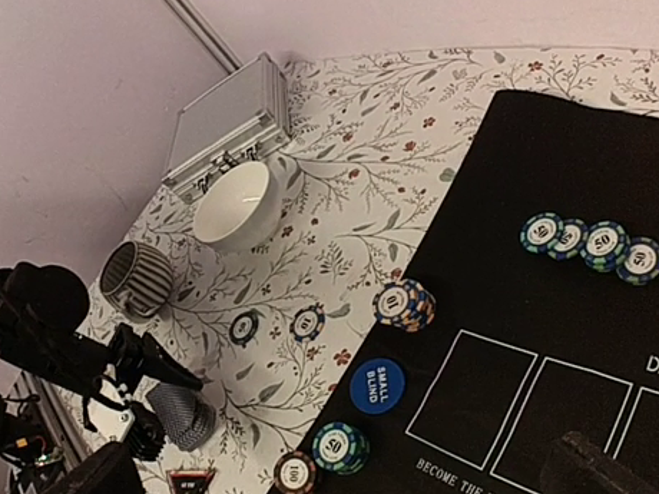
Q: Is it wrong to say that the striped mug at (135, 285) sits left of the blue button at (377, 385) from the camera's point of view?
A: No.
Q: To photograph it on a seamless paper sweep, which of the striped mug at (135, 285) or the blue button at (377, 385) would need the longer sheet?
A: The striped mug.
Q: If the camera can't move and both are equally far away, which of the blue button at (377, 385) or the striped mug at (135, 285) would need a more wide-angle setting to fill the picture?
A: The striped mug.
Q: If a box is put right beside the striped mug at (135, 285) on its left-hand side in the picture, is it horizontally closer to the blue button at (377, 385) than the striped mug at (135, 285) is?
A: No.
Q: If you scatter-plot the objects' pixel coordinates on matplotlib's default y-up axes without inverting them, which of the blue button at (377, 385) or the striped mug at (135, 285) is plotted higher?
A: The blue button.
